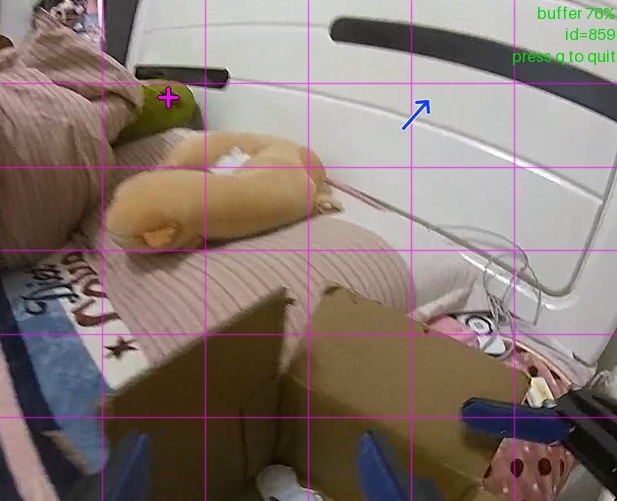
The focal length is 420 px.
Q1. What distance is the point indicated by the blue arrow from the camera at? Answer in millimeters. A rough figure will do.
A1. 612

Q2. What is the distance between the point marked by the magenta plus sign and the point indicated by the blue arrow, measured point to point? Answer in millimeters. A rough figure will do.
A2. 519

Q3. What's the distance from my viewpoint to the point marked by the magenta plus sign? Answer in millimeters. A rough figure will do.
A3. 806

